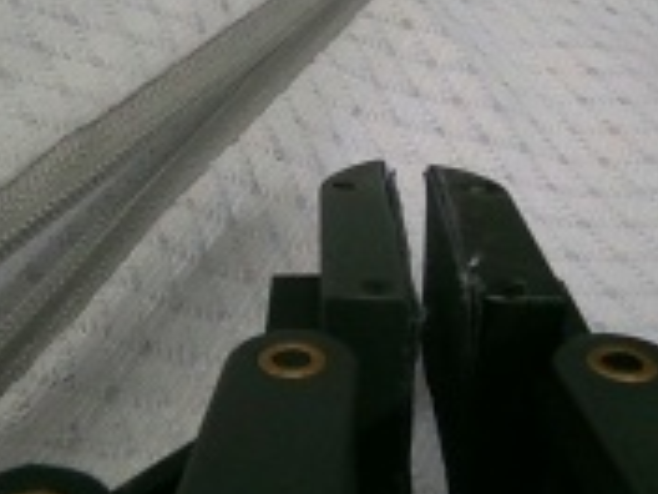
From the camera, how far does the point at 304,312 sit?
0.285 ft

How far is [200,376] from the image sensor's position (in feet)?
0.444

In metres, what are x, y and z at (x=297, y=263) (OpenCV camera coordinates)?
(-0.006, 0.003, 0.150)

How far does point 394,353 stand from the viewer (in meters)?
0.080

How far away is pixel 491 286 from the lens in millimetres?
78

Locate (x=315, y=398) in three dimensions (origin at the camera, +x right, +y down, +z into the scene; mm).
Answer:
(-1, 12, 67)

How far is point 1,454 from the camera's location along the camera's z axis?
0.097 meters

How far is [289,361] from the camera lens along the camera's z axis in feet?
0.242

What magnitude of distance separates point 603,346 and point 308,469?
0.099 feet

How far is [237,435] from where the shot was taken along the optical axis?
6.2cm

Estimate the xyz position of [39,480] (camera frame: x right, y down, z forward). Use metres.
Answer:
(-0.022, 0.017, 0.061)

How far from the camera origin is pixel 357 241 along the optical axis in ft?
0.292

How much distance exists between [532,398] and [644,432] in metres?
0.016

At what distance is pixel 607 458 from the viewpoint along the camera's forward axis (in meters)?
0.060
